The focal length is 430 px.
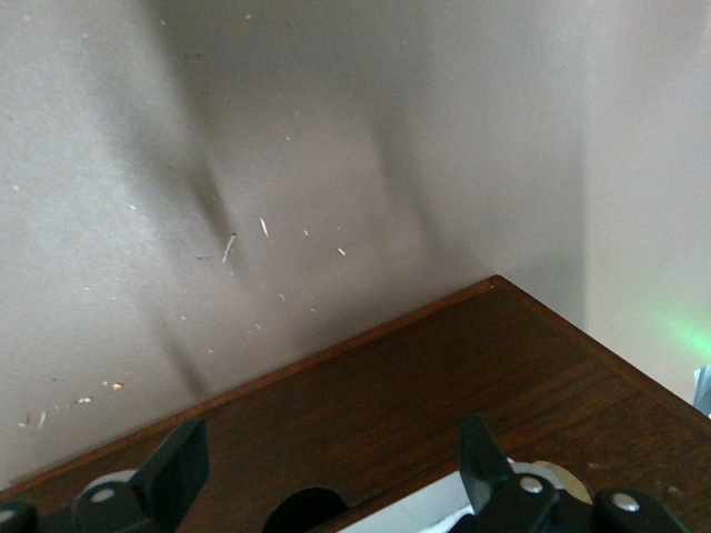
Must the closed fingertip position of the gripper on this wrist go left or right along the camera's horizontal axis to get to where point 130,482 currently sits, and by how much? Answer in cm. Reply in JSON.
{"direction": "left", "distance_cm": 5.1}

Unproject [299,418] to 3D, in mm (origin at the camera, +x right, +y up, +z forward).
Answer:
(-33, -80, 236)

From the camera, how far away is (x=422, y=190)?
0.261 metres

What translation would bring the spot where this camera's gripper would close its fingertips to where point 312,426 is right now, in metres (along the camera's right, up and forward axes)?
(-0.014, -0.020, 0.063)

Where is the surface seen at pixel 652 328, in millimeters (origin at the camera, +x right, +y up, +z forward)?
(270, -52, 393)

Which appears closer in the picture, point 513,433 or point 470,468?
point 470,468

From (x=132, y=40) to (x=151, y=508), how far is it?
18.4cm

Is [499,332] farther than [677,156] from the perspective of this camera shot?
No

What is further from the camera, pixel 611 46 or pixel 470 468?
pixel 611 46

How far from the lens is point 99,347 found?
0.235 m

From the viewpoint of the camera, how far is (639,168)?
310mm

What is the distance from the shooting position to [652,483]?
16.0 cm

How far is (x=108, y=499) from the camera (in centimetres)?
10.3

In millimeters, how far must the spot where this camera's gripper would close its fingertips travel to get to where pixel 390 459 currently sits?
49

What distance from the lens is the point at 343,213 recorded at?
0.250 metres

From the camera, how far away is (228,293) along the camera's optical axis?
24.7 centimetres

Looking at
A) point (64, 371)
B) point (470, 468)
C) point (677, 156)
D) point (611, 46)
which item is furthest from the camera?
point (677, 156)

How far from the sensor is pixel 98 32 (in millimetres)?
181

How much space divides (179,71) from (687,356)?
509 mm

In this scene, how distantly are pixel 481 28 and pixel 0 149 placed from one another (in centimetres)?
24.1

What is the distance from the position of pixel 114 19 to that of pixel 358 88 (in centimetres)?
11.2

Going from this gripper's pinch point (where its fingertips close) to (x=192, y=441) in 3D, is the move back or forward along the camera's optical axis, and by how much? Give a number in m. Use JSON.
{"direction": "back", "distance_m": 0.025}

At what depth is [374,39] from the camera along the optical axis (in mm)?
218

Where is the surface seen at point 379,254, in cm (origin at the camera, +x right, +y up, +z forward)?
(1.3, 1.0, 26.9)

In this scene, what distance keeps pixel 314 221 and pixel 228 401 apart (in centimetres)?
12.2

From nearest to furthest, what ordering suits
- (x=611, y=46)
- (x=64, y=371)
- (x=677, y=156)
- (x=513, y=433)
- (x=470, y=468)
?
(x=470, y=468)
(x=513, y=433)
(x=64, y=371)
(x=611, y=46)
(x=677, y=156)

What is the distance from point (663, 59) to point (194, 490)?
35.7cm
